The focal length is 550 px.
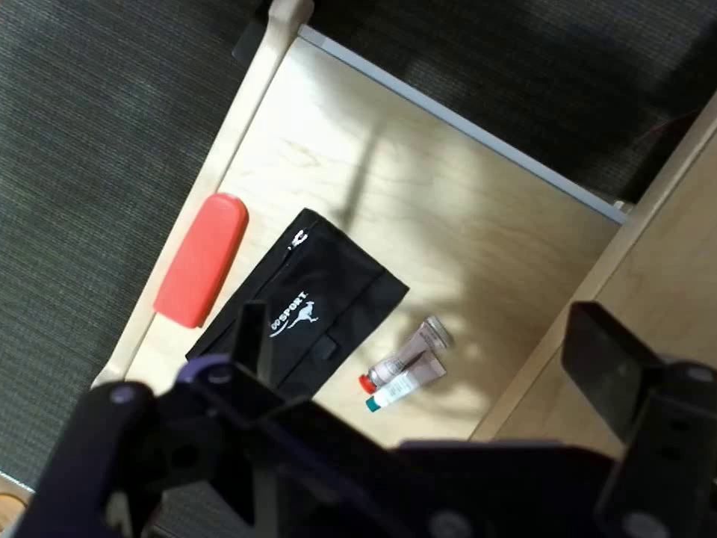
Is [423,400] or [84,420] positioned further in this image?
[423,400]

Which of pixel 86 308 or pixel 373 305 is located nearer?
pixel 373 305

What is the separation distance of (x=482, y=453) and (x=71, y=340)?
139.8 cm

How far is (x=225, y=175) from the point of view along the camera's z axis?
16.88 inches

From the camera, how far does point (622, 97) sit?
104.2 centimetres

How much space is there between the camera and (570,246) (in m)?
0.414

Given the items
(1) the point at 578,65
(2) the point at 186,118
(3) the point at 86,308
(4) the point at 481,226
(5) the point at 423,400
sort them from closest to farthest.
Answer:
1. (4) the point at 481,226
2. (5) the point at 423,400
3. (1) the point at 578,65
4. (2) the point at 186,118
5. (3) the point at 86,308

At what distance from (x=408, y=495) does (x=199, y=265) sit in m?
0.381

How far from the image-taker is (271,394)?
10.8 centimetres

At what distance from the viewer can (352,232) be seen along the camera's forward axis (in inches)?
16.88

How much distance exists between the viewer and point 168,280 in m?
0.435

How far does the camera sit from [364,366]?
452 millimetres

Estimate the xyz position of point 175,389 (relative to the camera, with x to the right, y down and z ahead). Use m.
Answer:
(-0.040, 0.026, 0.116)

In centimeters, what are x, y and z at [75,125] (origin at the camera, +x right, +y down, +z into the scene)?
(-61.3, -31.0, 114.7)

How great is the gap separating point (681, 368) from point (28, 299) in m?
1.430

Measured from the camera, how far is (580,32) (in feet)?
3.357

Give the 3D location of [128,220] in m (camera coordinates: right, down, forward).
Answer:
(-0.517, -0.108, 1.194)

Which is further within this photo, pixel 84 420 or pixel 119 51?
pixel 119 51

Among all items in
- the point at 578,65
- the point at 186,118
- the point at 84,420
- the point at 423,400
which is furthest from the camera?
the point at 186,118

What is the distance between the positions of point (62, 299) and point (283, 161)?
1.069 meters

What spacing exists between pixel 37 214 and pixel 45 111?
233mm

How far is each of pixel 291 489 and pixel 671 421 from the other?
0.067 m

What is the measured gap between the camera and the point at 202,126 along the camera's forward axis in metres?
1.123
